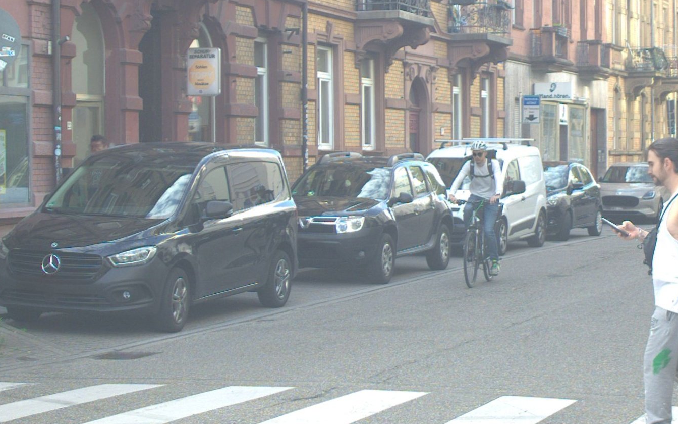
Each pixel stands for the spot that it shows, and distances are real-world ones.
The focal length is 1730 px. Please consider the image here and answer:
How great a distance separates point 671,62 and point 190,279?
1876 inches

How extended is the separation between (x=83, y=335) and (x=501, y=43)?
86.0 ft

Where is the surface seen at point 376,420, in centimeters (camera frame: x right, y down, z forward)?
(23, 126, 1054)

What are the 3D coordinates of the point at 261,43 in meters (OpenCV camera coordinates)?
(-1.37, -2.95, 30.32)

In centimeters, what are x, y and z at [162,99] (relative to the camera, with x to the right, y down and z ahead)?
(-282, -178, 2759)

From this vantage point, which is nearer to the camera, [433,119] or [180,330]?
[180,330]

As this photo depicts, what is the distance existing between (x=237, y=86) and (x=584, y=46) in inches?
898

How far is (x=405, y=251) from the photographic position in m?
22.7

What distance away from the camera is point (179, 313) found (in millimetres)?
16566

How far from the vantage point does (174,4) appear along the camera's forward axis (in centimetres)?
2668

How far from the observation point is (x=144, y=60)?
2592 centimetres

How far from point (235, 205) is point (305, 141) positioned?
48.0 feet

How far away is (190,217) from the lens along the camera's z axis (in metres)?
17.2

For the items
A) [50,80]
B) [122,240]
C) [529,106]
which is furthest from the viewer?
[529,106]

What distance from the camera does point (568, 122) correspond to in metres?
51.7

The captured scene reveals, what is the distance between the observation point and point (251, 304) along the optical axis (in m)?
19.7

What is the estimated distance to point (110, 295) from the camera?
1636 centimetres

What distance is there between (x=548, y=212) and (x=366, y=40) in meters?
7.05

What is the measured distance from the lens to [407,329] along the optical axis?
1652 centimetres

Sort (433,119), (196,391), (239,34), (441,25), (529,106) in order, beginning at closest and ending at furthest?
1. (196,391)
2. (239,34)
3. (441,25)
4. (433,119)
5. (529,106)

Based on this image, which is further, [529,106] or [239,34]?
[529,106]

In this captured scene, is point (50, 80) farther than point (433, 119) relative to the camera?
No

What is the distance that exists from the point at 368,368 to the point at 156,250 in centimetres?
365
